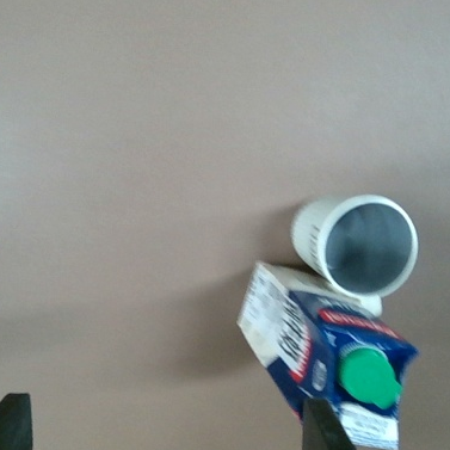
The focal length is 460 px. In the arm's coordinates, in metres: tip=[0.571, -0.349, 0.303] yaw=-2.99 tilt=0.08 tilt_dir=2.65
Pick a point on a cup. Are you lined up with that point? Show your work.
Cup: pixel (367, 264)
Spot straight below the gripper: (167, 269)
Gap right in the image ≈ 0.186 m
Gap up in the image ≈ 0.007 m
Image right, in the arm's axes = (cos(yaw), sin(yaw)) = (cos(-2.99), sin(-2.99)) = (-0.989, -0.151)
Image up, in the arm's axes = (-sin(yaw), cos(yaw)) = (0.151, -0.989)
Move = gap right * image right + gap up * image up = 0.186 * (-0.989, -0.151) + 0.007 * (0.151, -0.989) = (-0.183, -0.035) m
New position = tip + move = (0.571, -0.349) + (-0.183, -0.035) = (0.388, -0.384) m
Distance to move = sqrt((-0.183)^2 + (-0.035)^2) = 0.186 m
Lined up (within 0.02 m)? 0.186 >= 0.02, so no
